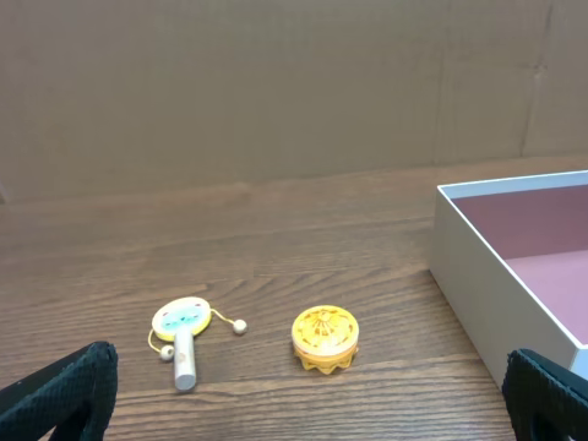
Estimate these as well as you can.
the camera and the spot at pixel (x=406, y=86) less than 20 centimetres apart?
no
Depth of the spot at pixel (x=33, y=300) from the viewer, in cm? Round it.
Close to 41 centimetres.
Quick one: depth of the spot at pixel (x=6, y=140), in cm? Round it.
Its depth is about 58 centimetres.
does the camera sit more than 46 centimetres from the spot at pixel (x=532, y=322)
no
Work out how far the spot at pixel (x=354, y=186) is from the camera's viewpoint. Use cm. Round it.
57 centimetres from the camera.
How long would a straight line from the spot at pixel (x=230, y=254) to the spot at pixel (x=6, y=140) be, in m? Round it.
Roughly 0.40 metres in a straight line.
